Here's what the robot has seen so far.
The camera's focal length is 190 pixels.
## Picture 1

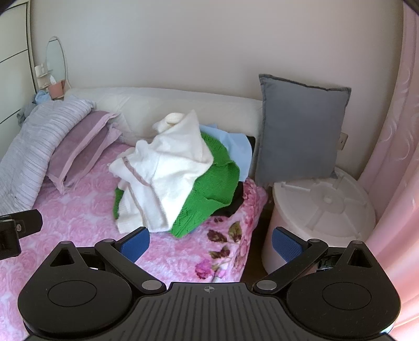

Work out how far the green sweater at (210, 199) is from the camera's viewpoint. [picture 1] 58.7 centimeters
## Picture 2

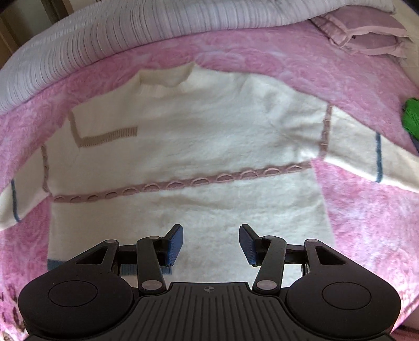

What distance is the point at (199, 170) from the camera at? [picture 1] 56.9 centimeters
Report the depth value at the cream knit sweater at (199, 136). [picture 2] 30.5 centimeters
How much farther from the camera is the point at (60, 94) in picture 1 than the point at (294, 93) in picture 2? 93.2 centimeters
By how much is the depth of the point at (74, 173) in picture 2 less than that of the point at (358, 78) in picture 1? 29.5 centimeters
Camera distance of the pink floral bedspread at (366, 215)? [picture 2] 23.8 centimeters
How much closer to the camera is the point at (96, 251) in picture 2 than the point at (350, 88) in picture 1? 55.9 centimeters
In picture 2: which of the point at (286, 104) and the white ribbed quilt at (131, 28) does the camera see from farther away the white ribbed quilt at (131, 28)
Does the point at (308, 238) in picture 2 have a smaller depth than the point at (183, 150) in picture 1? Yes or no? yes
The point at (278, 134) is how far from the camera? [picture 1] 69.5 centimeters
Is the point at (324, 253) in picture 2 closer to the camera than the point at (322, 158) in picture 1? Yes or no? yes
